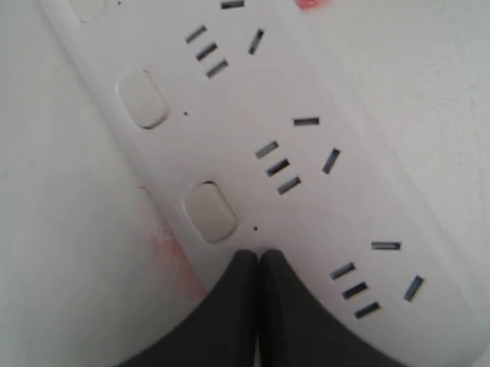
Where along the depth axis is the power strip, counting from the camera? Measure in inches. 4.8
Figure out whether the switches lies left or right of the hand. left
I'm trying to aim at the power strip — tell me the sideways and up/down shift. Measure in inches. right by 0.9; up by 1.0
